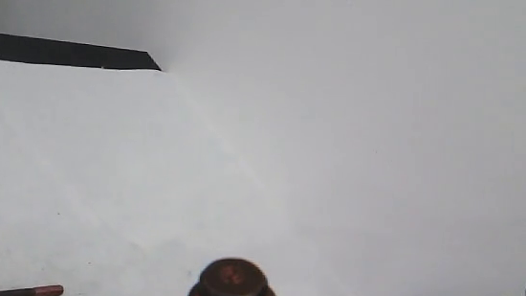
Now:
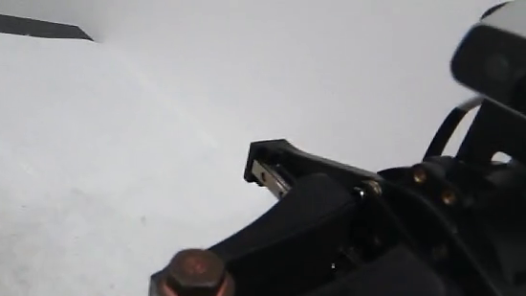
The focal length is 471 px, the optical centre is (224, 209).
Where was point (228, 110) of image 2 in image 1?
[279, 155]
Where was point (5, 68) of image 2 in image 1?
[80, 108]
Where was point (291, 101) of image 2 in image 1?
[342, 157]
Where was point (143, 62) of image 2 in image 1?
[204, 96]
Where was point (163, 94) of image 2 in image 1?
[218, 129]
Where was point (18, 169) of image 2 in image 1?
[86, 221]
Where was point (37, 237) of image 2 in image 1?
[98, 295]
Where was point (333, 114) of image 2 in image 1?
[382, 177]
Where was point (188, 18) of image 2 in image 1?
[253, 63]
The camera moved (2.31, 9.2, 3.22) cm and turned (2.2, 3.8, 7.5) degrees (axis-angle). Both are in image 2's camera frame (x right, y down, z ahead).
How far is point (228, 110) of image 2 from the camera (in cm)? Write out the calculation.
In image 1: (279, 155)
Lens distortion: small
Corrected for the turn = (279, 155) rotated by (-2.2, -3.8, -7.5) degrees = (241, 169)
Parallax in y = 169 - 110 = 59 px
Pixels from centre = 169 - 209 = -40 px
Depth = (focal length * move down - pixels from centre * move ahead) / parallax = (471 * 9.2 - (-40) * 3.22) / 59 = (4333.2 - (-128.8)) / 59 = 4462 / 59 = 75.6 cm
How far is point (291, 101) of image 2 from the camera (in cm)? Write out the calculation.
In image 1: (342, 157)
Lens distortion: small
Corrected for the turn = (342, 157) rotated by (-2.2, -3.8, -7.5) degrees = (303, 163)
Parallax in y = 163 - 101 = 62 px
Pixels from centre = 163 - 209 = -46 px
Depth = (focal length * move down - pixels from centre * move ahead) / parallax = (471 * 9.2 - (-46) * 3.22) / 62 = (4333.2 - (-148.12)) / 62 = 4481.32 / 62 = 72.3 cm
